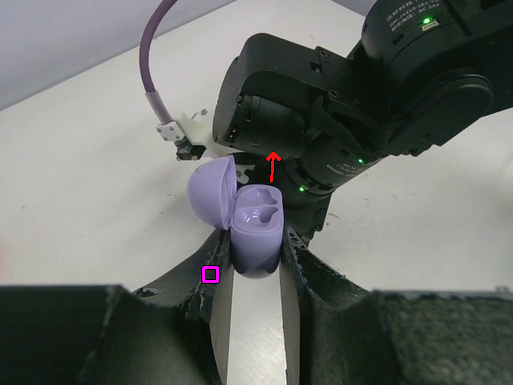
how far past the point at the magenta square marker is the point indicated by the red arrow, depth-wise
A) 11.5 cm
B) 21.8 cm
A
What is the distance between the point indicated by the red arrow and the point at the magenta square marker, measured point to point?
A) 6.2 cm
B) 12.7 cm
B
